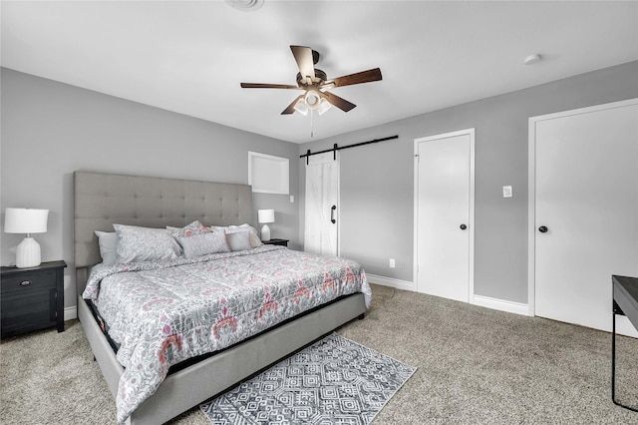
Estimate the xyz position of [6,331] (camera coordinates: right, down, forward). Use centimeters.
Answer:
(-265, 101, 224)

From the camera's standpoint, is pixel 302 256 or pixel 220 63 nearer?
pixel 220 63

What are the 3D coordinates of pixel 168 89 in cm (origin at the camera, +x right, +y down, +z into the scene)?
(-166, -136, 293)

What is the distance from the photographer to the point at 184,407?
1.46 meters

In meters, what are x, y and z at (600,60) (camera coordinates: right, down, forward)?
(2.54, -1.37, 2.38)

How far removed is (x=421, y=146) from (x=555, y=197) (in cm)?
160

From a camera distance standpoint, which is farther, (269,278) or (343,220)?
(343,220)

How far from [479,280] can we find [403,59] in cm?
266

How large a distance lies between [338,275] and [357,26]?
2.04m

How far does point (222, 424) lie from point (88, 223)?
8.40ft

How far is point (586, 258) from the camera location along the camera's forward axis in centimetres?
261

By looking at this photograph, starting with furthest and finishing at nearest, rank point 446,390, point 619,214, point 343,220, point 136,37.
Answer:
point 343,220 > point 619,214 > point 136,37 > point 446,390

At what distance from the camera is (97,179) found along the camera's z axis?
2854 millimetres

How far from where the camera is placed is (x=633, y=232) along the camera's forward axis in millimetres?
2404

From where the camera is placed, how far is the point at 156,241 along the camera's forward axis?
8.91 feet

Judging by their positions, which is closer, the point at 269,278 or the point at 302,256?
the point at 269,278

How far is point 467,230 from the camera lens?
3.32 m

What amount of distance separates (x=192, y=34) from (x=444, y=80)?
2.38 m

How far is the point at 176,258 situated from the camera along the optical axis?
2746mm

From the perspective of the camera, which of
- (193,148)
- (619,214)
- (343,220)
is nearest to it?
(619,214)

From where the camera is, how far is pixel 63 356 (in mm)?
2090

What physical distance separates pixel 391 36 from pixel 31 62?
319 centimetres

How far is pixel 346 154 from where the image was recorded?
4562 mm
